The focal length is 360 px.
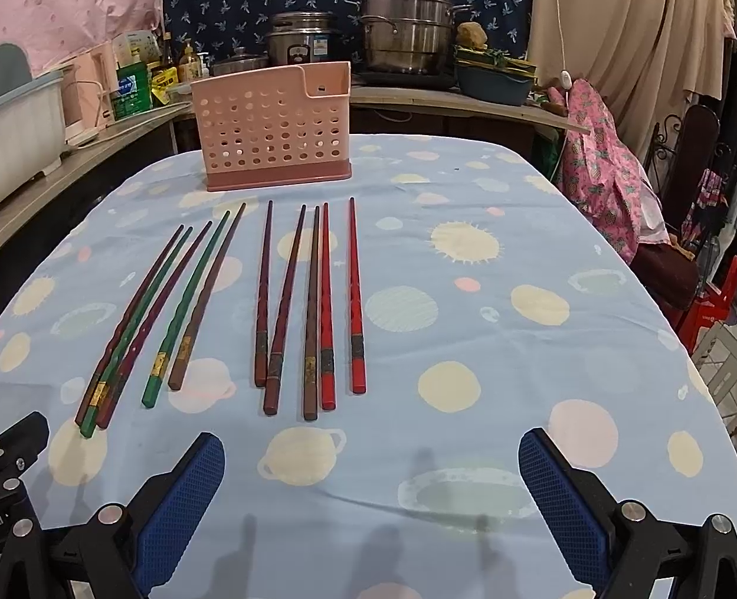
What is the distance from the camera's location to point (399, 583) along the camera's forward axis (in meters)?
0.117

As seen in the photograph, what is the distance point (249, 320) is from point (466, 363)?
0.474 ft

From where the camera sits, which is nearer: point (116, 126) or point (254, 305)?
point (254, 305)

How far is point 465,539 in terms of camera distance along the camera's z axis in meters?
0.132

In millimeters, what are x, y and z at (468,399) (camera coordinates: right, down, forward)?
(55, 55, 191)

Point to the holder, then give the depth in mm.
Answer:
(277, 124), 377 mm

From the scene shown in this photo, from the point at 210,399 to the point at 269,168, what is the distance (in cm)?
30.9

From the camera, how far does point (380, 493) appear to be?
151mm

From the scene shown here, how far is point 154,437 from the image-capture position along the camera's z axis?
0.169m

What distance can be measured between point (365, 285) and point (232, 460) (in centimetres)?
15.4

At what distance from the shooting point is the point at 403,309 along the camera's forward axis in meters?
0.248

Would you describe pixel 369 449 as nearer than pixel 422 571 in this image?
No

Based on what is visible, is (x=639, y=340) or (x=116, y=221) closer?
(x=639, y=340)

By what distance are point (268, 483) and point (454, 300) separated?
172mm

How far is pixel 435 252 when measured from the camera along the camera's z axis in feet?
0.991

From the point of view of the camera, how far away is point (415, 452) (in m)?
0.167

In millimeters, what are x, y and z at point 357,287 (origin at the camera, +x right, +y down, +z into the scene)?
(-8, -9, 262)

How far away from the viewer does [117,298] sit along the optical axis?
0.865 feet
